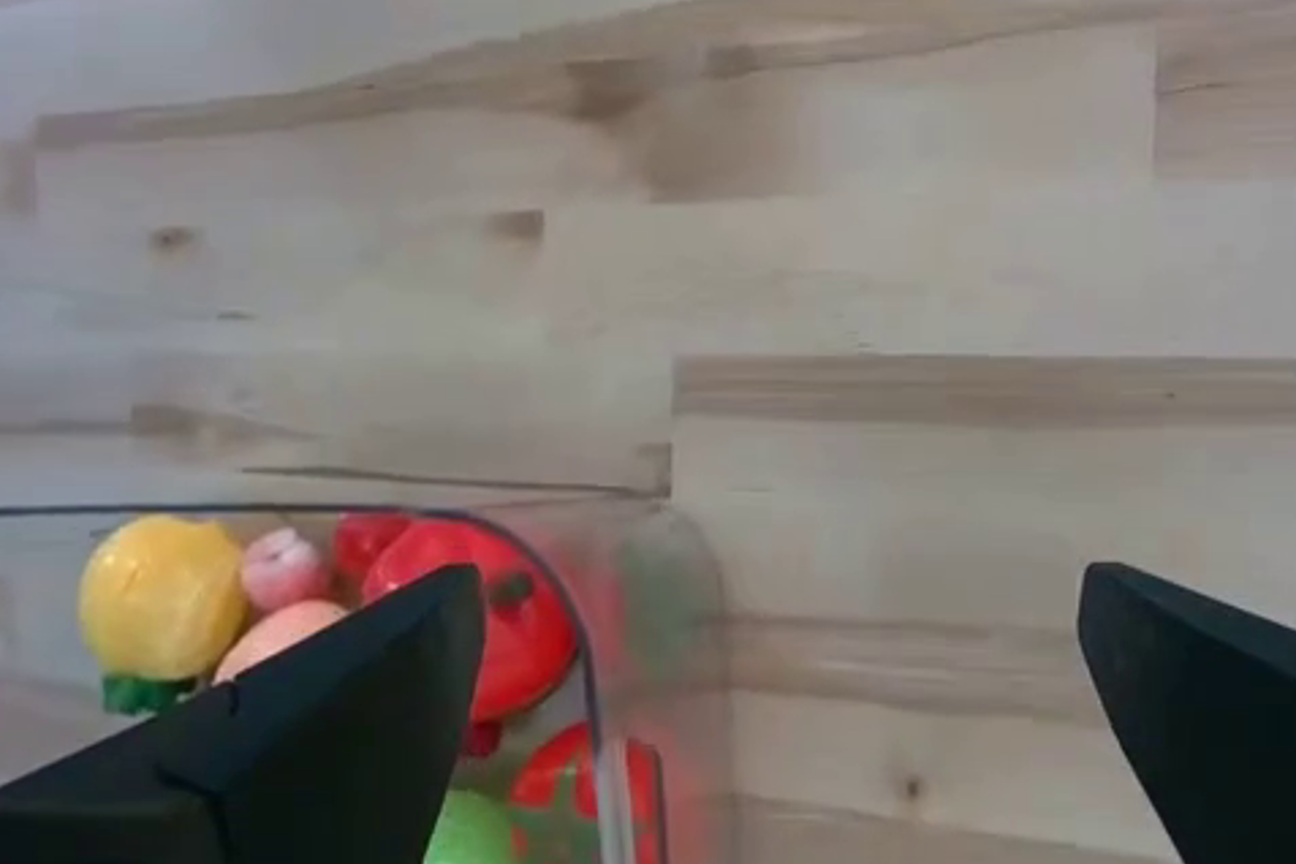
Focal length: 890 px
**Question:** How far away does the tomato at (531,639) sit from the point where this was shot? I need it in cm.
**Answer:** About 23.5 cm from the camera.

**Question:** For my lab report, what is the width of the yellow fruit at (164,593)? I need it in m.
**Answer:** About 0.050 m.

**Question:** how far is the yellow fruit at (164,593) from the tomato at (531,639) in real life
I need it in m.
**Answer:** Close to 0.132 m.

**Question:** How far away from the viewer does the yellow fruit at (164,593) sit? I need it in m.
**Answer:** 0.277 m from the camera.

